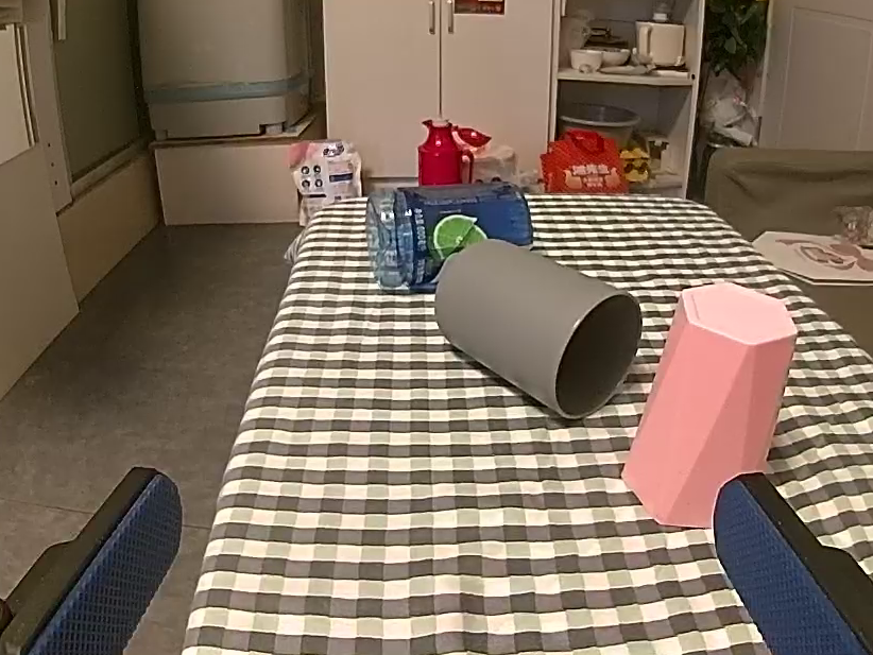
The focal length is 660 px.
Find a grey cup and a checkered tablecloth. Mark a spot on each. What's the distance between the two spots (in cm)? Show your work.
Grey cup: pixel (540, 327), depth ≈ 31.8 cm
Checkered tablecloth: pixel (469, 571), depth ≈ 24.9 cm
Offset across the image ≈ 10.3 cm
Depth offset = 31.8 - 24.9 = 6.9 cm
Distance = √(offset across the image² + depth offset²) = √(10.3² + 6.9²) = 12.4 cm
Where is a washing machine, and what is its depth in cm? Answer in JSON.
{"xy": [221, 9], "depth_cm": 172.3}
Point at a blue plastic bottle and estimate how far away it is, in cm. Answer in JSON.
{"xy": [443, 226], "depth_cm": 44.8}
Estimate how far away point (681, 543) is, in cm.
25.9
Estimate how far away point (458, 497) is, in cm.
28.8
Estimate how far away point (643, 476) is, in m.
0.278
